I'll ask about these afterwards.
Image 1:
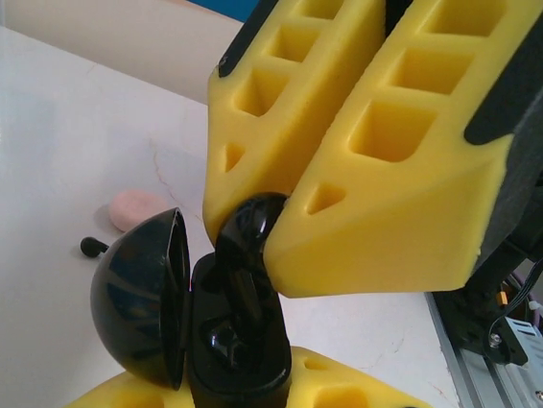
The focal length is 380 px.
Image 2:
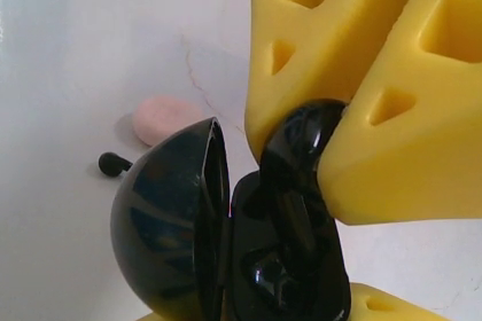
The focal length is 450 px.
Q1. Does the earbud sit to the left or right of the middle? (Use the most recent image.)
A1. Left

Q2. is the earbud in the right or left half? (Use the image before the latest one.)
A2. Left

